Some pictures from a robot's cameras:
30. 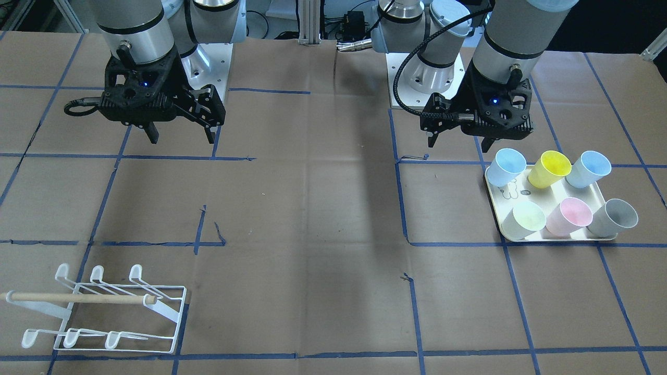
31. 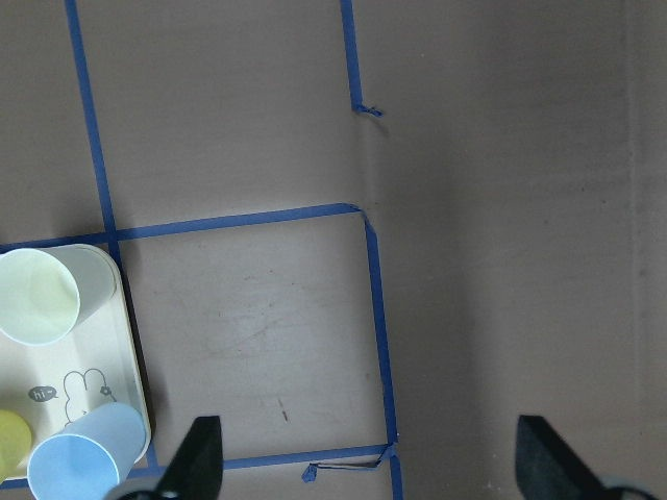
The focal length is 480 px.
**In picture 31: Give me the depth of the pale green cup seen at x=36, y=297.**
~0.456 meters

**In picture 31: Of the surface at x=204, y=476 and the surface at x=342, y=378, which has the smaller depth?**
the surface at x=204, y=476

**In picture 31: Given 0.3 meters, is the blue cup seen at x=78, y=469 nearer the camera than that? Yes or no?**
no

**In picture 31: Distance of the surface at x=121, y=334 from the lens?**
~0.466 meters

